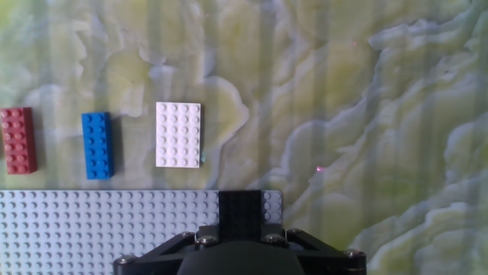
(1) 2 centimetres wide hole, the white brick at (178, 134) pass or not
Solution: No.
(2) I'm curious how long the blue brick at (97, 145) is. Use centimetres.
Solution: 4.7 centimetres.
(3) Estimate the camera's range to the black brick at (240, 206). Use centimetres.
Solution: 25.0 centimetres.
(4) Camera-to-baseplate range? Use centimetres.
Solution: 26.2 centimetres.
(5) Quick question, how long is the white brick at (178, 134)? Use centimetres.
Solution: 4.8 centimetres.
